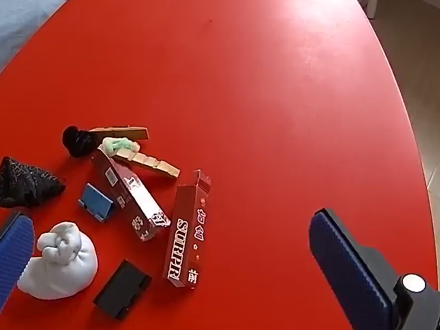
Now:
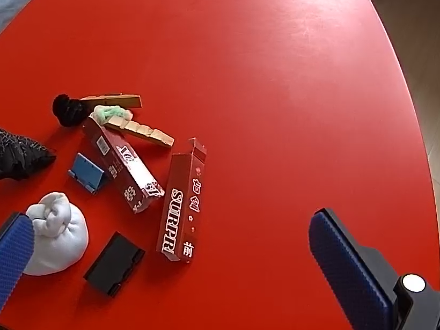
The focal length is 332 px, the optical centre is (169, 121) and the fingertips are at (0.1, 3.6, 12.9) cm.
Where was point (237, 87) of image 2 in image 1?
[241, 118]
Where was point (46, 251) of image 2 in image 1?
[57, 277]
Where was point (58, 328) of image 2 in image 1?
out of view
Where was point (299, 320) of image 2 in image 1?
out of view
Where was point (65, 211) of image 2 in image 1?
[76, 240]
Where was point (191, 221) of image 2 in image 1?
[196, 250]
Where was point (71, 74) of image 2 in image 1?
[79, 104]
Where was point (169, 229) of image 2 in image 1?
[174, 257]
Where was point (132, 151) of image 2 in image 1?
[139, 181]
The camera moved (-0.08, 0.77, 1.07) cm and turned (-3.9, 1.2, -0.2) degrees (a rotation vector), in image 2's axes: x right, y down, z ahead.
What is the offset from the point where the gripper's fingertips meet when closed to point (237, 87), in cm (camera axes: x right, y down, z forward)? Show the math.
Same point in image 1: (241, 118)
Lens distortion: small
Corrected for the turn = (241, 118) rotated by (3.9, -1.2, 0.2) degrees = (234, 96)
Disparity in y = 96 − 87 = 9 px, too small to triangulate
Depth by eye ≈ 30.7 cm
Right of the camera ≈ 6.5 cm
Down from the camera ≈ -3.2 cm
From the fingertips = (right, down, depth) − fingertips = (6.5, -3.2, 30.7) − (0.1, 3.6, 12.9) = (6.4, -6.8, 17.8) cm
Would the fingertips close on that exact spot? no
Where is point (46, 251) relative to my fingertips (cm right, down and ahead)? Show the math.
Same point in image 1: (57, 277)
Lens distortion: too large to triangulate
Depth by eye ≈ 19.6 cm
Right of the camera ≈ -8.1 cm
Down from the camera ≈ 8.6 cm
From the fingertips = (right, down, depth) − fingertips = (-8.1, 8.6, 19.6) − (0.1, 3.6, 12.9) = (-8.2, 5.0, 6.7) cm
Would the fingertips close on that exact spot? no
